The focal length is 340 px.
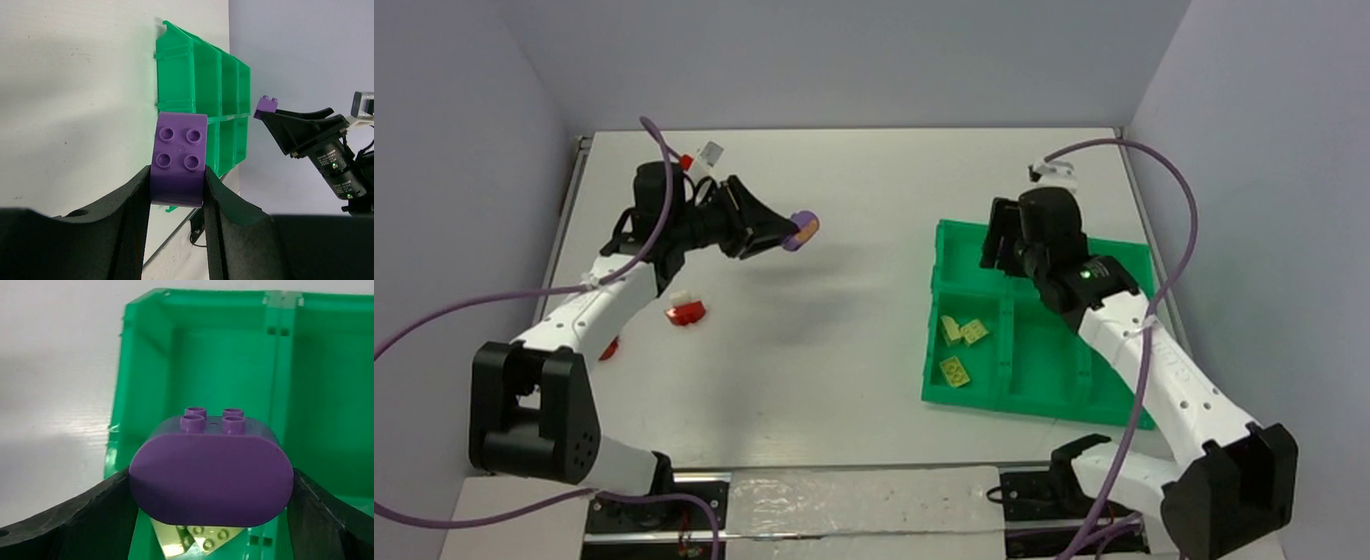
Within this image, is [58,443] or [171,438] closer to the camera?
[171,438]

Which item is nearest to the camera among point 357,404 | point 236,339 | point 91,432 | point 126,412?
point 126,412

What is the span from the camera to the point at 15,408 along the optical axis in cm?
38.3

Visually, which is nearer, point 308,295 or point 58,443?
point 308,295

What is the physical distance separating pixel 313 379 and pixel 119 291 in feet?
0.709

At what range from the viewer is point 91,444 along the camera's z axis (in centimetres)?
35.7

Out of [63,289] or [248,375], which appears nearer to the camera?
[248,375]

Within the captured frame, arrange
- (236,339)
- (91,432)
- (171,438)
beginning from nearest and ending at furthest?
(171,438), (236,339), (91,432)

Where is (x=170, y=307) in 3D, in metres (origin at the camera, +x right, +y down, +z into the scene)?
(-0.014, -0.101, 0.310)

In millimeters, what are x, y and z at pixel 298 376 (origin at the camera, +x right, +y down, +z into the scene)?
(104, -40, 306)

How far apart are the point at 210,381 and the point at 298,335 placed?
94mm

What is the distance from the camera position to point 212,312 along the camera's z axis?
1.001 feet

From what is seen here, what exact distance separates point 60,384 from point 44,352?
0.132 ft

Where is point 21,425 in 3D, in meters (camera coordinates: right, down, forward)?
(-0.175, 0.006, 0.380)

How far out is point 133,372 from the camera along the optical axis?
274 mm

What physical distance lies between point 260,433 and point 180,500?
0.128 feet

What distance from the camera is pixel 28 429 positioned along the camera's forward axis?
377 mm

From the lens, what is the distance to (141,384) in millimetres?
289

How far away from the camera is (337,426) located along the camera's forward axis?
294mm

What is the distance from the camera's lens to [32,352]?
0.384m

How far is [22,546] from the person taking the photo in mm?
68

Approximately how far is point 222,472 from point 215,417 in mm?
26

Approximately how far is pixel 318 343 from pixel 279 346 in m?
0.089
